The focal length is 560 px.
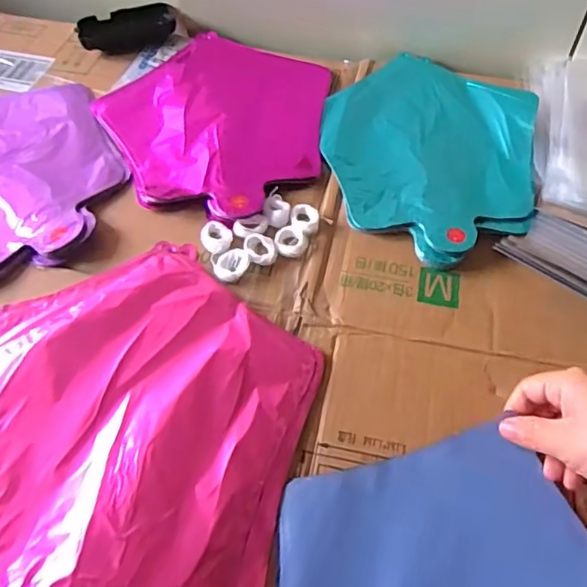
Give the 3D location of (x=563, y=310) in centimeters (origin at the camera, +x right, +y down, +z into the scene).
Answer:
(22.0, 1.1, 44.9)

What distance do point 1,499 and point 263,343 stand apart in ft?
0.63

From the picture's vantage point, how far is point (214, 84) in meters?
0.59

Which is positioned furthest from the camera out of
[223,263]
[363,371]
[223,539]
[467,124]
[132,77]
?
[132,77]

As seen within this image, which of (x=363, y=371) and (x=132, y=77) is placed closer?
(x=363, y=371)

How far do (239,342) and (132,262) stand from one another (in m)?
0.13

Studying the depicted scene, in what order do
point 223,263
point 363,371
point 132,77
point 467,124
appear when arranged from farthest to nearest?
point 132,77 > point 467,124 > point 223,263 > point 363,371

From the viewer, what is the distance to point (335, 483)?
0.41 meters

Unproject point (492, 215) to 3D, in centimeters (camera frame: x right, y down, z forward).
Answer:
(17.7, -7.1, 47.7)

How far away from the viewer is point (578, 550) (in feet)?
1.24

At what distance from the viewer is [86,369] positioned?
1.476ft

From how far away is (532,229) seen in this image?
47.1cm

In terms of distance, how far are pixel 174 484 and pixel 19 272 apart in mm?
227

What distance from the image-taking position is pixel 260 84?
0.59 m

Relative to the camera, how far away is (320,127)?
548mm

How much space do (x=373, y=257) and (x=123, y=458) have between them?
0.780 feet

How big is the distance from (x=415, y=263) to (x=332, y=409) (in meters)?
0.14

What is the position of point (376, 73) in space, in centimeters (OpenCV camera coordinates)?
(9.5, -25.2, 59.3)

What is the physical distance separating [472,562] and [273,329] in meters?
0.20

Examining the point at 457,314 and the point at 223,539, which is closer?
the point at 223,539

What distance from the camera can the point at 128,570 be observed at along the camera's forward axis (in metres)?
0.39

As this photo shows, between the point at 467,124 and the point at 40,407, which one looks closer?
the point at 40,407

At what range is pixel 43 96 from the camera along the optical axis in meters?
0.61
